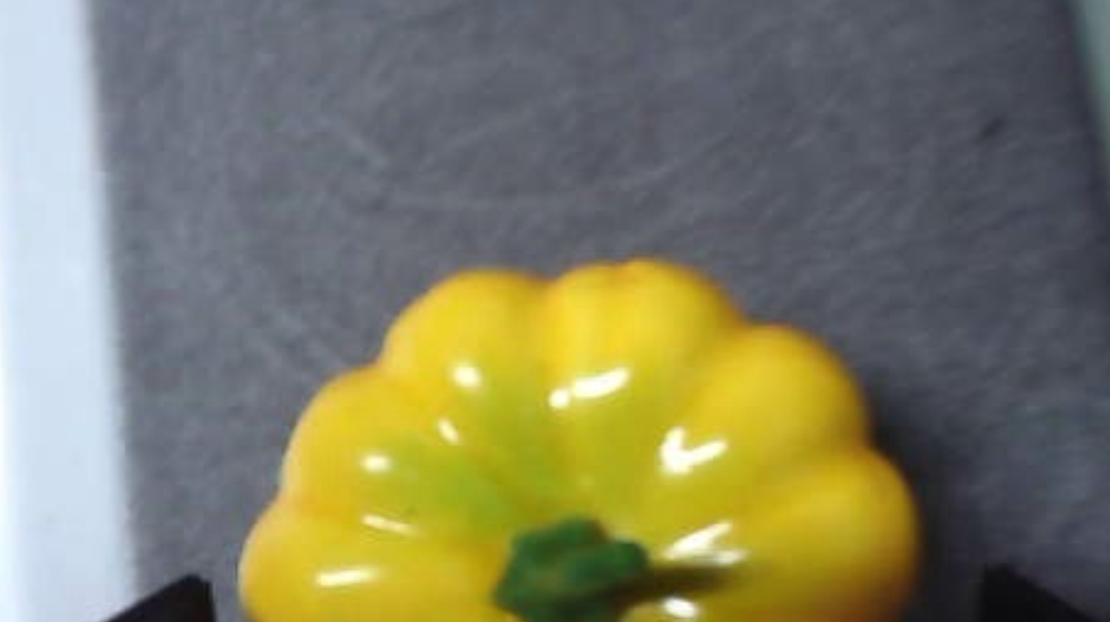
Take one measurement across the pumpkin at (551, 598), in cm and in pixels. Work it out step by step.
Actual size ≈ 7.2 cm
Edge pixels: (246, 607), (908, 588)
Apparent size = √((908 − 246)² + (607 − 588)²) = 662 px
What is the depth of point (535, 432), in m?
0.120
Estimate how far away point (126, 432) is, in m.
0.174
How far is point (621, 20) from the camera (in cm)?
18.1
